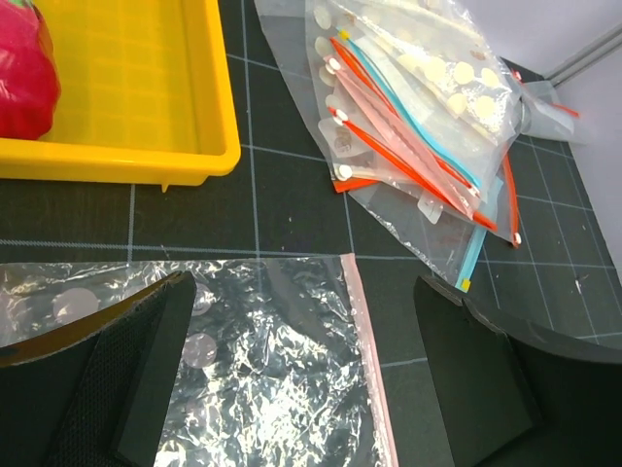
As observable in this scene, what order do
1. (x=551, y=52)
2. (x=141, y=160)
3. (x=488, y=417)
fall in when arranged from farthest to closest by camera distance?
(x=551, y=52)
(x=141, y=160)
(x=488, y=417)

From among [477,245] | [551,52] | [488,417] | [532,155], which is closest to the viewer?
[488,417]

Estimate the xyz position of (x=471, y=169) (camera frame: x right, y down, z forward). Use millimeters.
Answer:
(220, -90, 523)

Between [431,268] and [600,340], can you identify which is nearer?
[431,268]

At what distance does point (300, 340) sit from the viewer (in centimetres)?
33.0

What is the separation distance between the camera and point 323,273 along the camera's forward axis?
0.363 metres

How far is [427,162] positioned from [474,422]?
392 millimetres

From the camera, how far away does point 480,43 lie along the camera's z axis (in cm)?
57.7

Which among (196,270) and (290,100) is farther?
(290,100)

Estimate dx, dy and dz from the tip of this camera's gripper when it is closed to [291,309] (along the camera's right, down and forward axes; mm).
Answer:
(-15, 47, 186)

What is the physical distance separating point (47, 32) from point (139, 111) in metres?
0.084

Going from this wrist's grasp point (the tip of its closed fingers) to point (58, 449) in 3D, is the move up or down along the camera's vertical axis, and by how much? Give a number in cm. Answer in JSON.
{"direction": "down", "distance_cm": 2.3}

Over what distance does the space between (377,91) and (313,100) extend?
0.083m

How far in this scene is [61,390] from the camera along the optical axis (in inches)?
2.76

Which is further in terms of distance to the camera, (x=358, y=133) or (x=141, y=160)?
(x=358, y=133)

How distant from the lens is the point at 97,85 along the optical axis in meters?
0.315

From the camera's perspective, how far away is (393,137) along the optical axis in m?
0.437

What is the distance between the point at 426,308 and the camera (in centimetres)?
13.6

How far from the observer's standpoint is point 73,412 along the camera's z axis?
74 millimetres

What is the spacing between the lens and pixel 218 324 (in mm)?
300

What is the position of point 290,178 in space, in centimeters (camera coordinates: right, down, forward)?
(-2.2, -5.7, 38.3)

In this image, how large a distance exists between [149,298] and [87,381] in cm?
3.6

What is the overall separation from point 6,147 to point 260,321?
207 mm

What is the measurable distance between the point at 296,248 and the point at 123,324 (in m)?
0.267

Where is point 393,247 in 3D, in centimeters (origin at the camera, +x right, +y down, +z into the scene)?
(8.9, 1.3, 42.0)

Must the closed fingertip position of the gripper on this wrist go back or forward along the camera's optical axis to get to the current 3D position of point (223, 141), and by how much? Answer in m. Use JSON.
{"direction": "forward", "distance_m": 0.144}

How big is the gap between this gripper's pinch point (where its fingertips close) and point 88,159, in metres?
0.179
